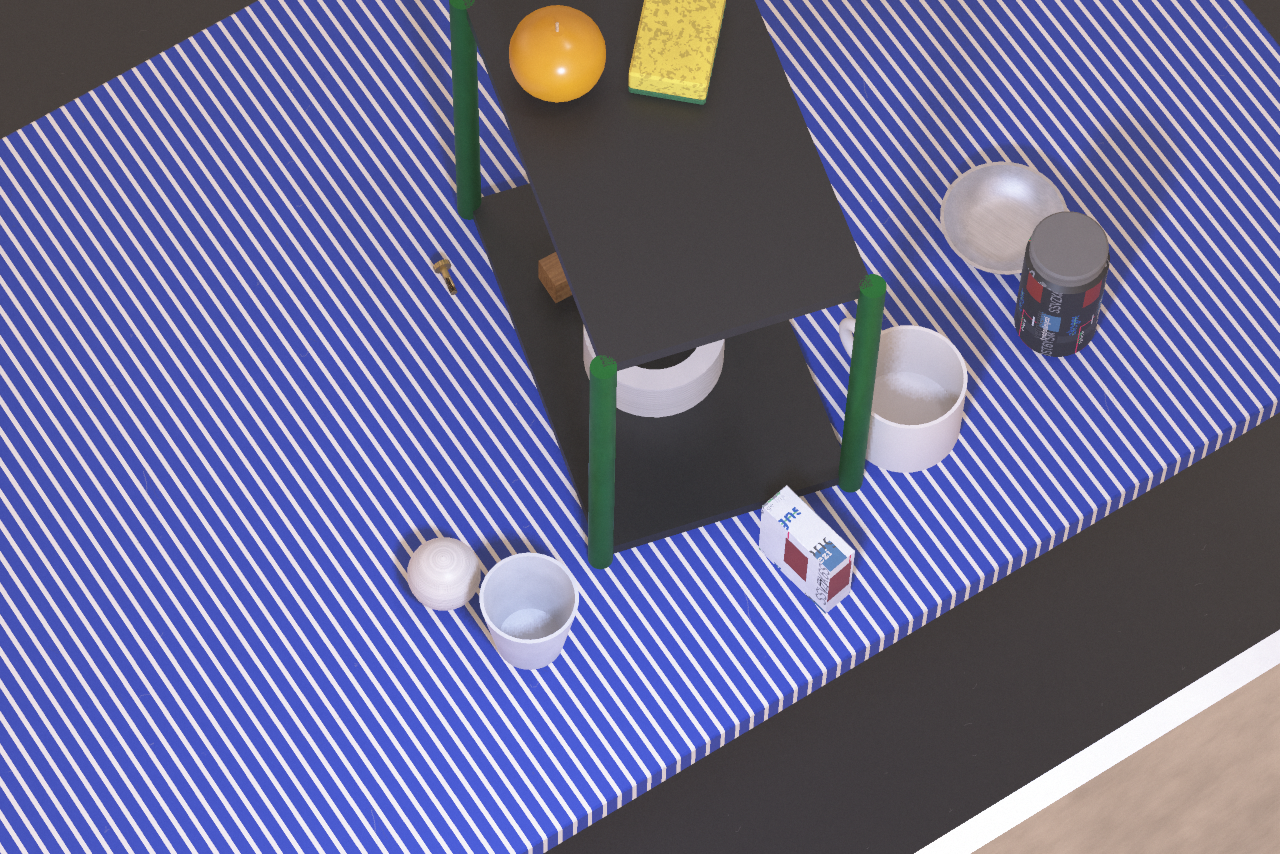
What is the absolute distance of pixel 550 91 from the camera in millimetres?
3686

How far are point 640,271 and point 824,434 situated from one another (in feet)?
1.141

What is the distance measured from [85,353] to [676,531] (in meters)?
0.494

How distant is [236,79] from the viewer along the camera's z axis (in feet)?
13.477

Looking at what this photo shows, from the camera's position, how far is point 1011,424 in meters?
3.977

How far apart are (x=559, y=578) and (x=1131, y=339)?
0.518m

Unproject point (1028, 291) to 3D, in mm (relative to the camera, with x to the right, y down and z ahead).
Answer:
(304, -106, 3934)

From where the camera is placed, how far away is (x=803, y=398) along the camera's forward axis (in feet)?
13.025

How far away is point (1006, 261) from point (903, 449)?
210mm

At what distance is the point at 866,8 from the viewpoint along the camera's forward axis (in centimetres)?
414.6

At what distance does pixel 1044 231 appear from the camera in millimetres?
3904

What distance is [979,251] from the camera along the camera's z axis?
404.2cm

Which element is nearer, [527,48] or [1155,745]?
[1155,745]

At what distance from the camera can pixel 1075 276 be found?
388.7cm

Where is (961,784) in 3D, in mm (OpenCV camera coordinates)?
(302, 336, 4731)

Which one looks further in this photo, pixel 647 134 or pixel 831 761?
pixel 831 761

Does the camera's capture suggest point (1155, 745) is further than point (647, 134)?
No
